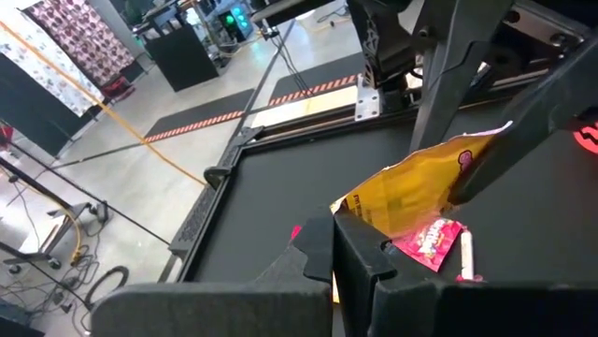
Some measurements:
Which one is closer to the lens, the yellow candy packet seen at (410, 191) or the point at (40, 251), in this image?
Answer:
the yellow candy packet seen at (410, 191)
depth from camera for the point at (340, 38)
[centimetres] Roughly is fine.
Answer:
approx. 314 cm
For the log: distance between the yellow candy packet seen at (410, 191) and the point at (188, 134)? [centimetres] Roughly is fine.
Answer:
approx. 322 cm
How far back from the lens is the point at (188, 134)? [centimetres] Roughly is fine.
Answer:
approx. 308 cm
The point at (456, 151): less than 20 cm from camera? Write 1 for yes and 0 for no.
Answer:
1
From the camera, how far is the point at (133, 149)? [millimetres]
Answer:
approx. 3403 mm
